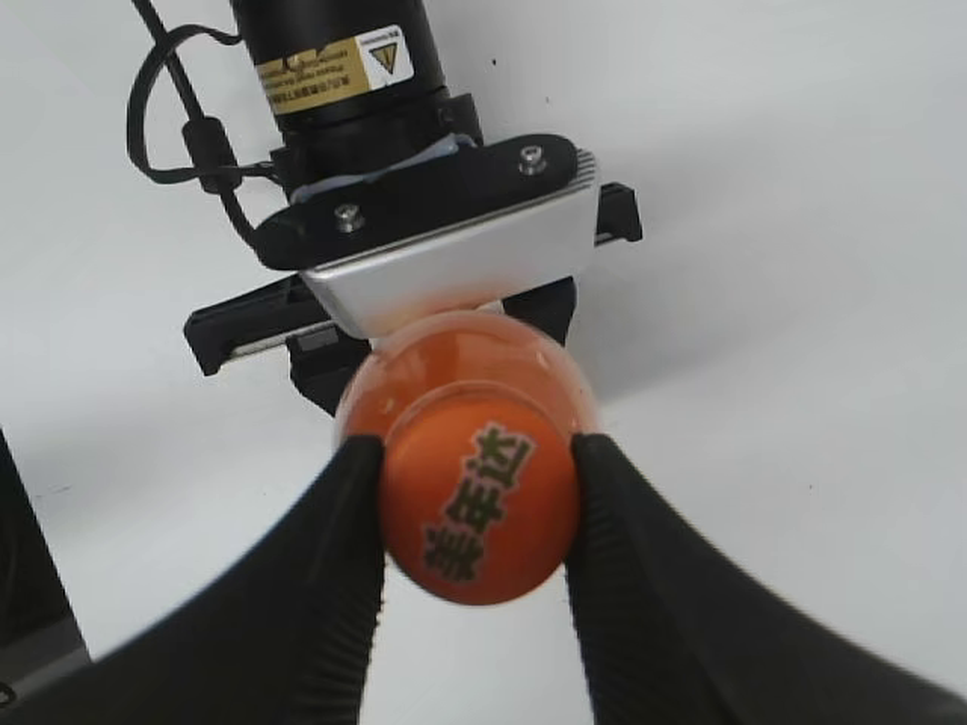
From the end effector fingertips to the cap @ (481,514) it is 1.7 cm.
